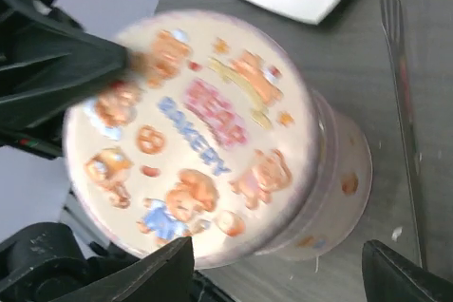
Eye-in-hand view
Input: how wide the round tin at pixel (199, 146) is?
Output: roughly 118 millimeters
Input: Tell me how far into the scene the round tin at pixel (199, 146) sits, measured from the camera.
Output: roughly 189 millimeters
